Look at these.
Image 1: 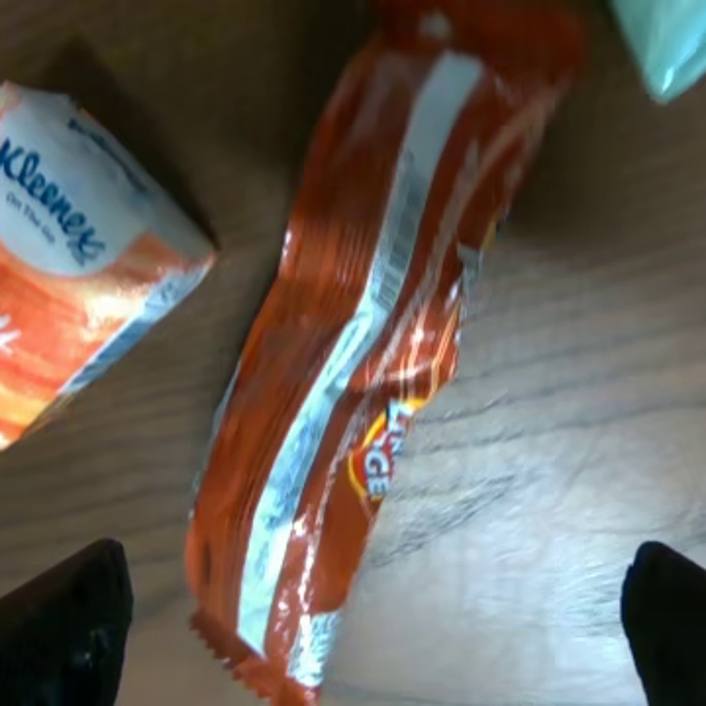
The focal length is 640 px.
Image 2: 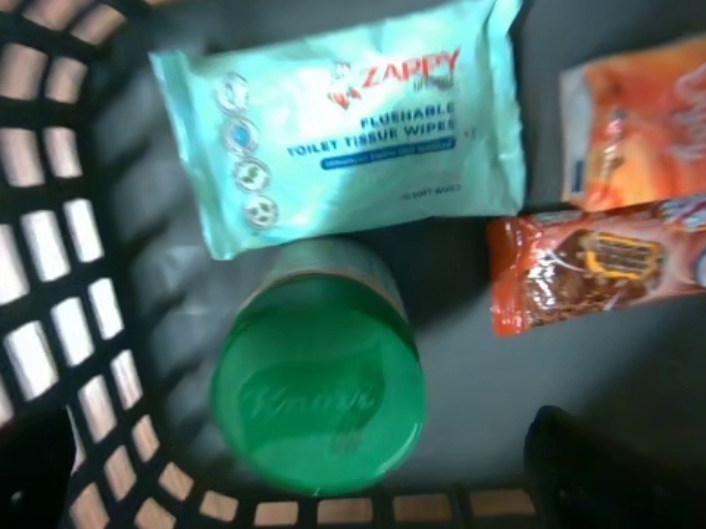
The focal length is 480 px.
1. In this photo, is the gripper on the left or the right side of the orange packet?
Left
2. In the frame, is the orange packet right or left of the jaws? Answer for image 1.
Left
